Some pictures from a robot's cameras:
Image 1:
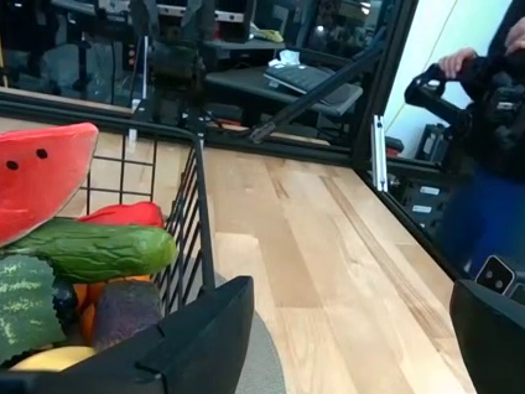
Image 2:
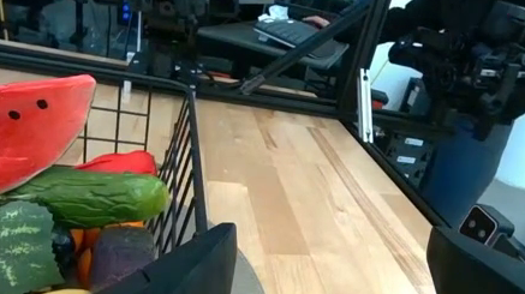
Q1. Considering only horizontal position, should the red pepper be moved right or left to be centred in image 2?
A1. Right

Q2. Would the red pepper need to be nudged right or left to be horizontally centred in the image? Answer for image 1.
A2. Right

